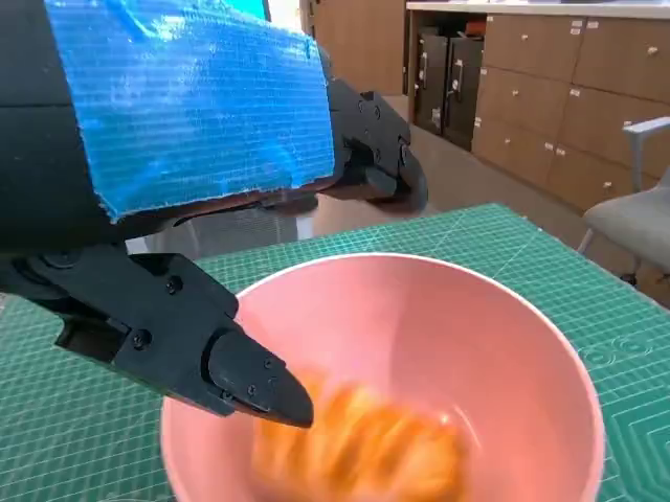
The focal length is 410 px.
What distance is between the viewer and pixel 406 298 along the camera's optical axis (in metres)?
0.281

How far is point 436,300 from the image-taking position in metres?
0.271

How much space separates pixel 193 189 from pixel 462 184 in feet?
7.733

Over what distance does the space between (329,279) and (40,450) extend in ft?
0.735

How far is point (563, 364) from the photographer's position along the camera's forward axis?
7.60 inches

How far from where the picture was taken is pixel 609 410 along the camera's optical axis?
27.4 cm

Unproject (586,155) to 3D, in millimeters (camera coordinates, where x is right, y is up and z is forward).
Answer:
(1123, 437, 1805)

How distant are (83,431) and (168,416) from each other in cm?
16.3

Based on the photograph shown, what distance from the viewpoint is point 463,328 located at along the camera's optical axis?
0.257 m

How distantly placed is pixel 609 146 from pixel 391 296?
1.850 metres

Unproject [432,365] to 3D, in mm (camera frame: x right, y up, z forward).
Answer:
(66, -74, 271)

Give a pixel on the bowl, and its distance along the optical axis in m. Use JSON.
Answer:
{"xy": [503, 346], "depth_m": 0.234}

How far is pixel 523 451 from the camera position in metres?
0.201

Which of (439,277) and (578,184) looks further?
(578,184)

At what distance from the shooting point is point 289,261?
1.498 ft

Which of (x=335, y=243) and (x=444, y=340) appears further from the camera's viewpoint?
(x=335, y=243)

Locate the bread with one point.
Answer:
[361, 445]

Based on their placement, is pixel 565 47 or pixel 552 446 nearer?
pixel 552 446

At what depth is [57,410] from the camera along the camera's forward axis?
29.9cm
